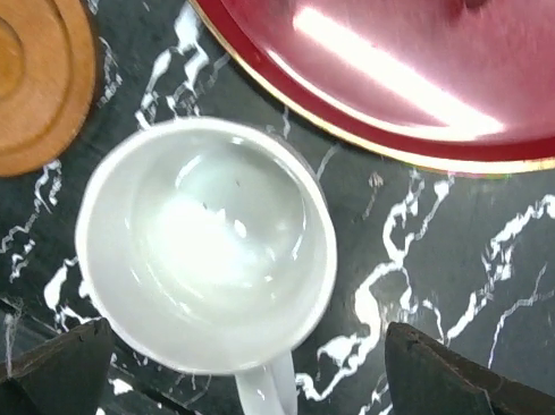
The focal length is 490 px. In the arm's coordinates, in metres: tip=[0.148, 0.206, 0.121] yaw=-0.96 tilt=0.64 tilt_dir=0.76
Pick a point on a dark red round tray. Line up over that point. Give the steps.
Dark red round tray: at (501, 85)
Spot straight below the gripper: (270, 271)
Error right in the image ≈ 0.103 m
Error up in the image ≈ 0.082 m
Image right, in the arm's axes = (cos(yaw), sin(yaw)) = (cos(-0.96), sin(-0.96)) = (0.574, -0.819)
Image up, in the arm's axes = (-sin(yaw), cos(yaw)) = (0.819, 0.574)
Move = error right · image right + error up · image up = 0.103 · (0.574, -0.819) + 0.082 · (0.819, 0.574) = (0.126, -0.037) m
Target = tip + move = (0.148, 0.206) + (0.126, -0.037) = (0.274, 0.169) m
Distance to move = √(0.126² + (-0.037)²) = 0.131 m
Lined up before moving (within 0.02 m)? 0.131 ≥ 0.02, so no
